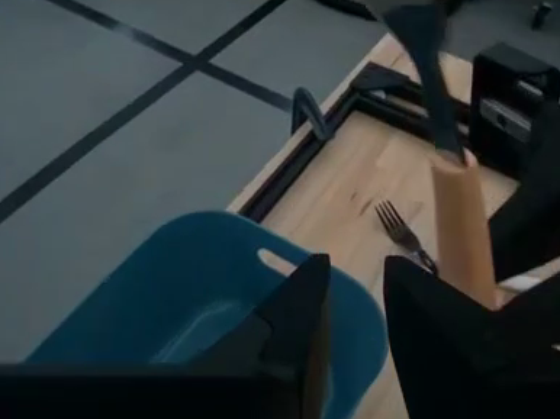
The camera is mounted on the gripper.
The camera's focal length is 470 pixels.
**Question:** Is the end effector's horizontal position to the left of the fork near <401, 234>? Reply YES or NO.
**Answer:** YES

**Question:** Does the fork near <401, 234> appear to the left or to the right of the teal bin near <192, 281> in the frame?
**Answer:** Right

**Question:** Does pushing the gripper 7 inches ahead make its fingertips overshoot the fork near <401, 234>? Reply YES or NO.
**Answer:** NO

